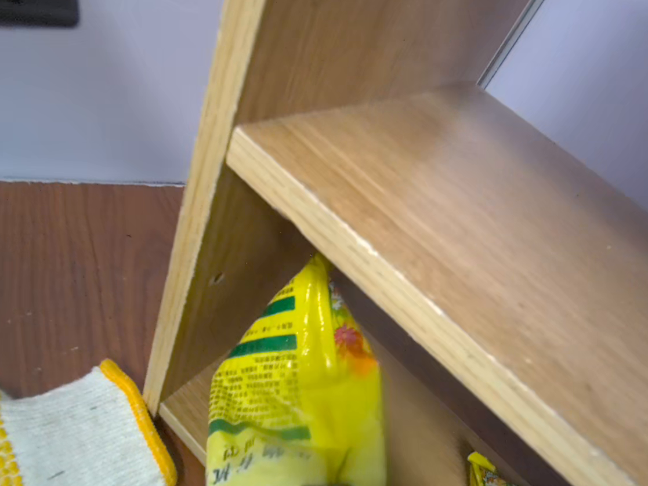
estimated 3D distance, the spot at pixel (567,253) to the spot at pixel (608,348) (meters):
0.049
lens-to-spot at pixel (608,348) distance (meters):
0.129
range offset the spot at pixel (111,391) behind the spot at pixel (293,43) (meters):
0.084
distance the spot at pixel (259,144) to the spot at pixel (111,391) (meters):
0.164
